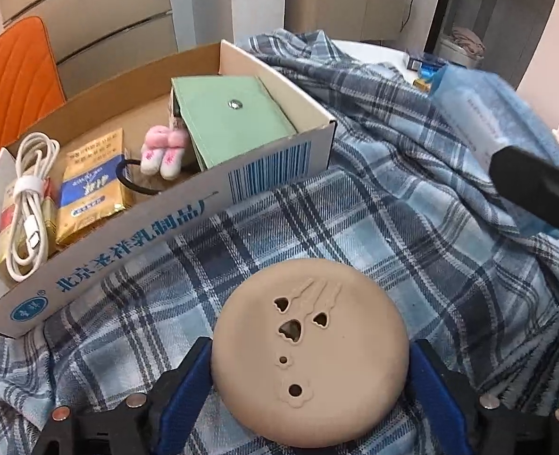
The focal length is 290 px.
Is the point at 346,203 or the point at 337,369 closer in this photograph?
the point at 337,369

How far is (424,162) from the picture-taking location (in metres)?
0.179

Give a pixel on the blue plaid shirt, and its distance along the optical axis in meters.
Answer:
(358, 213), 0.156 meters

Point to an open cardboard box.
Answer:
(140,224)

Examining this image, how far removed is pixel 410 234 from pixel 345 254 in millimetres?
41

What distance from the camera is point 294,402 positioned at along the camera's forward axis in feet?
0.281

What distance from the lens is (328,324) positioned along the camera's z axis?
103 millimetres

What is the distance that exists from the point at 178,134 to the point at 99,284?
9.7 cm

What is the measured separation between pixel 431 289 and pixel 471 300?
25 millimetres

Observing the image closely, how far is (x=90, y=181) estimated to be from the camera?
0.160 m

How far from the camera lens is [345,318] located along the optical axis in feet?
0.340

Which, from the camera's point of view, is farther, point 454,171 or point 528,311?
point 454,171

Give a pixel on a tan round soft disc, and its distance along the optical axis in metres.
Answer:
(311, 350), 0.097 metres

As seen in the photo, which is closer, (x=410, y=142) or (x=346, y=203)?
(x=346, y=203)

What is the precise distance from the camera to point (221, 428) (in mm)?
98

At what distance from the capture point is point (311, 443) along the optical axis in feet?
0.263

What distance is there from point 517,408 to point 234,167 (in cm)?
16.5

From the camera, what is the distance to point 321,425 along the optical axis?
3.14 inches

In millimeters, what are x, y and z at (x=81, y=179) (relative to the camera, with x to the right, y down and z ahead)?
(-134, -37, 161)

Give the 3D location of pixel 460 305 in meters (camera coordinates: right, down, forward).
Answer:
(0.084, 0.035, 0.113)
